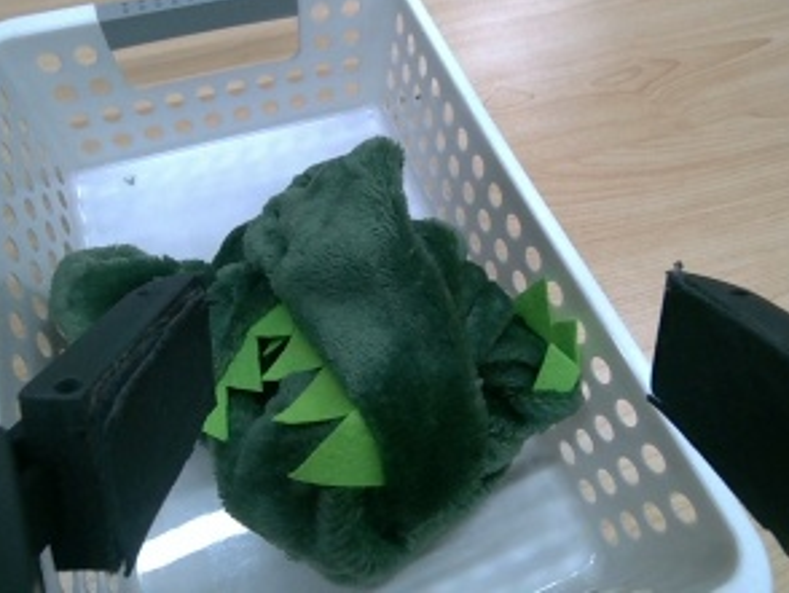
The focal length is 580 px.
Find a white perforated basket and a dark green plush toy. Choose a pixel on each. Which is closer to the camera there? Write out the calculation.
White perforated basket: at (111, 162), depth ≈ 27.3 cm
Dark green plush toy: at (395, 374), depth ≈ 12.6 cm
Compare the depths: 12.6 < 27.3
Closer to the camera: dark green plush toy
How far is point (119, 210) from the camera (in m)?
0.26
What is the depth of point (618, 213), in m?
0.28
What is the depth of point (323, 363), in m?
0.14
